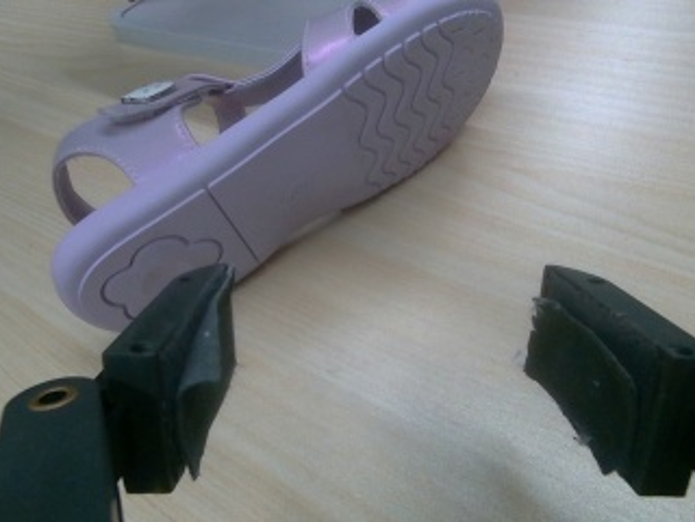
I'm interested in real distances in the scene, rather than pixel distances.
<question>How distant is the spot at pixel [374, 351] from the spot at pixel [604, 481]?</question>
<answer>Roughly 71 millimetres.</answer>
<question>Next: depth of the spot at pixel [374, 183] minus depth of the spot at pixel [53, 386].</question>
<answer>The spot at pixel [374, 183] is 115 millimetres farther back.</answer>
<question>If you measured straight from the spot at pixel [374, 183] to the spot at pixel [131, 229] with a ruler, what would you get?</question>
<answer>Just about 90 millimetres.</answer>
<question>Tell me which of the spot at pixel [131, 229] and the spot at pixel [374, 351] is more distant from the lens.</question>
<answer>Probably the spot at pixel [374, 351].</answer>
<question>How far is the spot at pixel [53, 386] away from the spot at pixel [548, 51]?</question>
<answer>261 millimetres</answer>
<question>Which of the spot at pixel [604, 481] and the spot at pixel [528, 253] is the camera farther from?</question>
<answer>The spot at pixel [528, 253] lies farther out.</answer>
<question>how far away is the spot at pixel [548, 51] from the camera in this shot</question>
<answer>Estimated at 243 millimetres.</answer>
